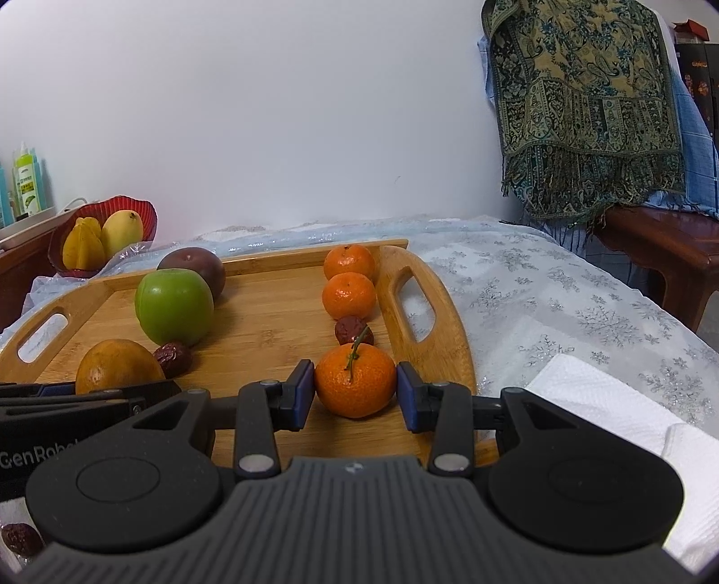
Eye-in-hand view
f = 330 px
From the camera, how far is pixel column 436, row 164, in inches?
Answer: Close to 25.8 inches.
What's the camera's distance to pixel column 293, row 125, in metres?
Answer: I'd estimate 0.607 metres.
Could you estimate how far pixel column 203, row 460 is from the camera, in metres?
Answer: I'd estimate 0.054 metres.
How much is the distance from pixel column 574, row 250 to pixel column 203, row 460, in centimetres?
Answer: About 69.8 centimetres apart.
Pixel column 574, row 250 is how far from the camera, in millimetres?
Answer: The camera is 564 millimetres from pixel column 574, row 250.
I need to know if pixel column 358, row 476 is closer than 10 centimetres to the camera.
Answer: yes
